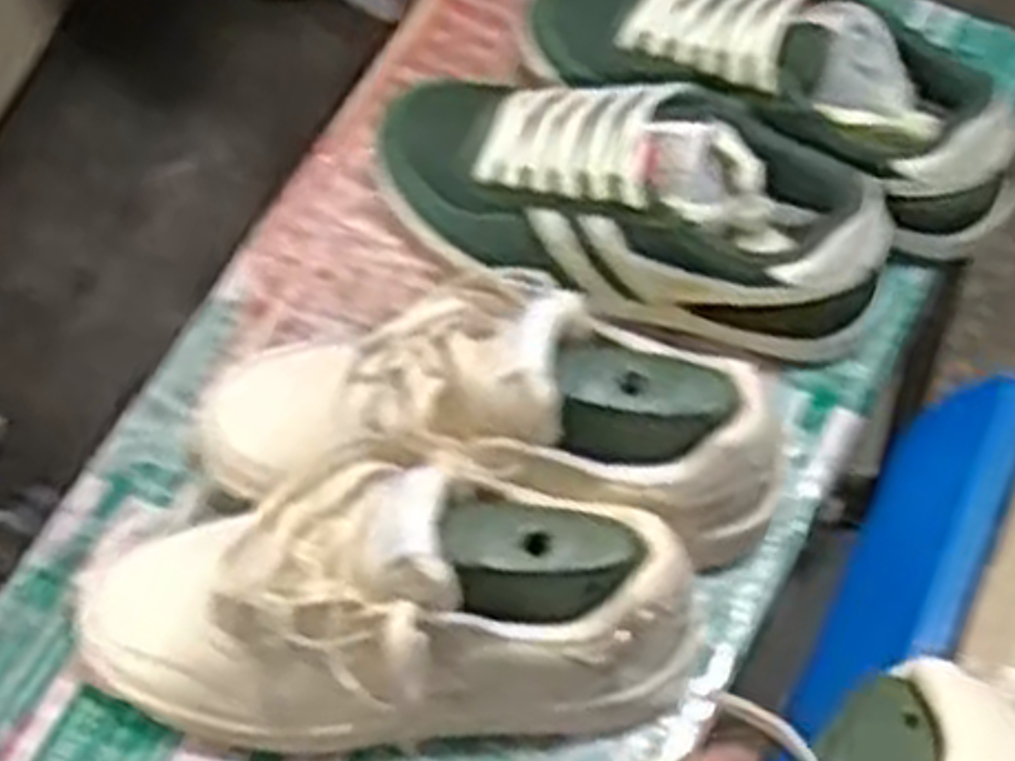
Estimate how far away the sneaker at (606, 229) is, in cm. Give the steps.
Edges: (378, 132), (886, 262)
True size across the view ≈ 24.7 cm
Size in the image = √((886 - 378)² + (262 - 132)²) = 524 px
Focal length ≈ 1700 px
Distance = focal length × true size / size in the image = 1700 × 24.7 / 524 = 80.1 cm
